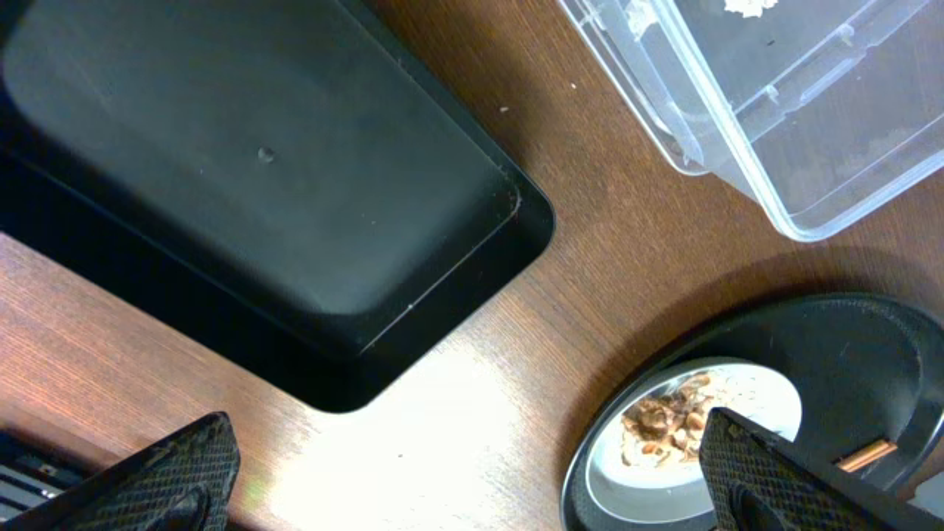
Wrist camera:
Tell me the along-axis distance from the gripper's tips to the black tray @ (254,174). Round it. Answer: 0.18 meters
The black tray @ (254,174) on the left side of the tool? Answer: yes
